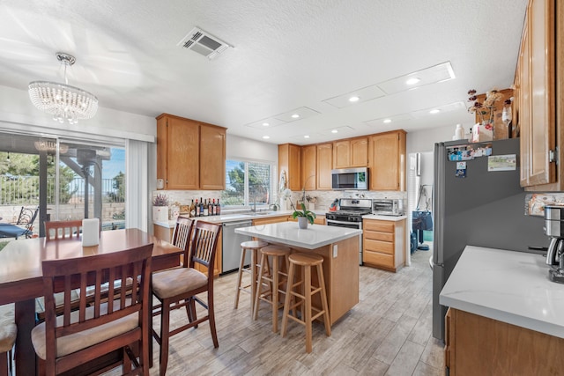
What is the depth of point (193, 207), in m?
3.977
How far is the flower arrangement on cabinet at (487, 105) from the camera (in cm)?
197.3
